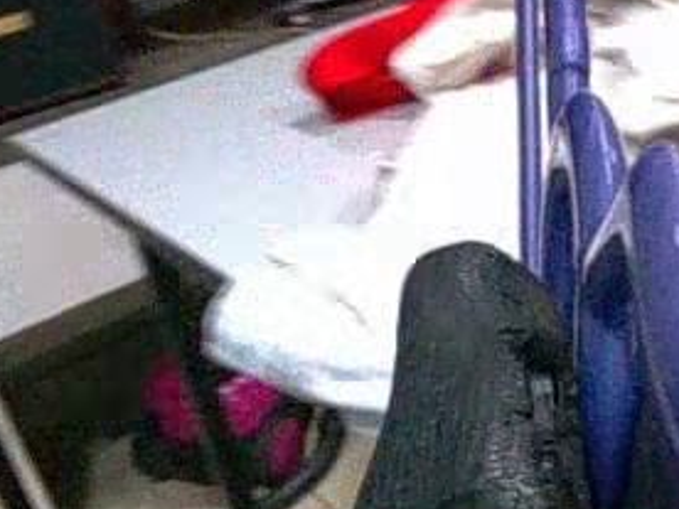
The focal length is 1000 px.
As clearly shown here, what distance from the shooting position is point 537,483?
0.217 feet

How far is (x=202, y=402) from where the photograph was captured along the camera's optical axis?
2.675 ft

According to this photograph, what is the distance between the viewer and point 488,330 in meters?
0.075

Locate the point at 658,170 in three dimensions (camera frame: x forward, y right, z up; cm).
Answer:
(7.8, 2.6, 0.7)

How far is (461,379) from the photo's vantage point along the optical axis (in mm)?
71

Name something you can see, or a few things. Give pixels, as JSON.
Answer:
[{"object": "purple wire", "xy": [564, 6]}]

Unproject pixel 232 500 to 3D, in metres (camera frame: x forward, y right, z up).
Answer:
(0.858, -0.085, -0.203)

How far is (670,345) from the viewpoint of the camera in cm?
6.7

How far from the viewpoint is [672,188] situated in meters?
0.075

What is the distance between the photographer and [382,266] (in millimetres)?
381

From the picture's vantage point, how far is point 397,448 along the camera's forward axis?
2.73 inches
